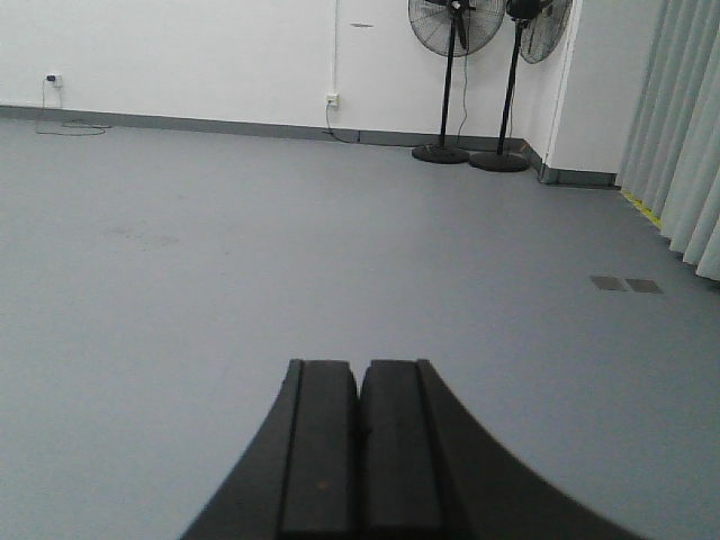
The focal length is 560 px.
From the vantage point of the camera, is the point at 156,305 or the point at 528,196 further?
the point at 528,196

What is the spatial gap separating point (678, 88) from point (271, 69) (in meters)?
2.573

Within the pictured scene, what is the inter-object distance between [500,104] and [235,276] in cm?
252.4

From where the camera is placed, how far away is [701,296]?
2.078 meters

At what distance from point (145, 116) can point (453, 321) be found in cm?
327.4

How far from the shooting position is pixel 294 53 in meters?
3.912

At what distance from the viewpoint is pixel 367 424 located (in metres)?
0.112

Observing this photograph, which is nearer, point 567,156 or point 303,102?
point 567,156

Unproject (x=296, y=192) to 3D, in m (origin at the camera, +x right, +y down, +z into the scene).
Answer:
(-0.337, -0.316, 3.022)

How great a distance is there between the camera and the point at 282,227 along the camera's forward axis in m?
2.566

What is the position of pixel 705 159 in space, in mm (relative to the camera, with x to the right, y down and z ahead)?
(1342, -356, 2177)

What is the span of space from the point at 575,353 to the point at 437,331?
420 millimetres

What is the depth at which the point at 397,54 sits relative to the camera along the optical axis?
3836mm

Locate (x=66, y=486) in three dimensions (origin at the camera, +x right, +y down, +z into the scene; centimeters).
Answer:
(-61.8, 50.0, 119.5)

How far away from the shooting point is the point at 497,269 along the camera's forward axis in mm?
2237

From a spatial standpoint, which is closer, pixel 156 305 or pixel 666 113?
pixel 156 305

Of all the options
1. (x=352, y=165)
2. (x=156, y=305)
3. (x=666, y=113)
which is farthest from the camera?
(x=352, y=165)

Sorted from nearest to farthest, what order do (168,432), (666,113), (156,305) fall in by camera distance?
(168,432)
(156,305)
(666,113)

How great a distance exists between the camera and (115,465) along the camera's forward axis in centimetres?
125.0

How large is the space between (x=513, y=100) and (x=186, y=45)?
2.315 metres

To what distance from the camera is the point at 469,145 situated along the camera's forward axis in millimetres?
3992

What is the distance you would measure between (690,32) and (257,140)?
2.698m

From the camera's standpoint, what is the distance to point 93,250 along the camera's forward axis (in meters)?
2.268
